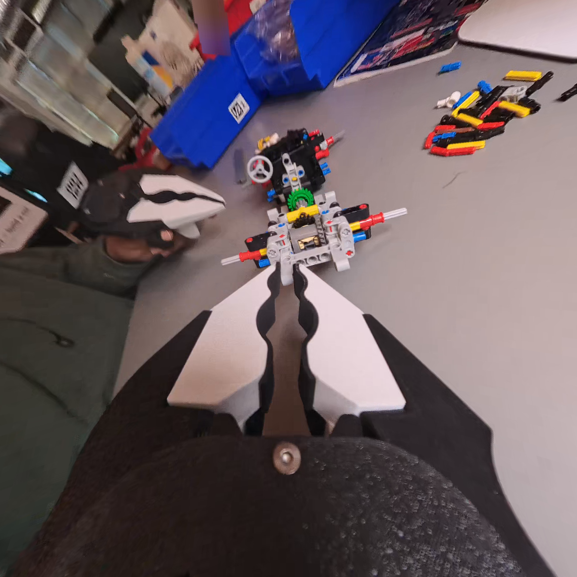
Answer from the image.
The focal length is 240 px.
The chassis at (307,231) vs pixel (454,76): is the first one nearer the camera? (yes/no) -> yes
I need to know which of pixel (103,110) and pixel (32,246) is farther from the camera. -> pixel (103,110)
What distance separates pixel (163,301) from the camera (centimetres)? Round it. -> 36
Estimate, in the real 3D scene, the distance from pixel (32,246) to the chassis at (307,231). In centimetres, please. Round it. -> 90
Who's closer to the camera, pixel (434,252) or pixel (68,70)? -> pixel (434,252)
Guess how far pixel (414,300) is from the lens. In centimetres, please. Round it. -> 15
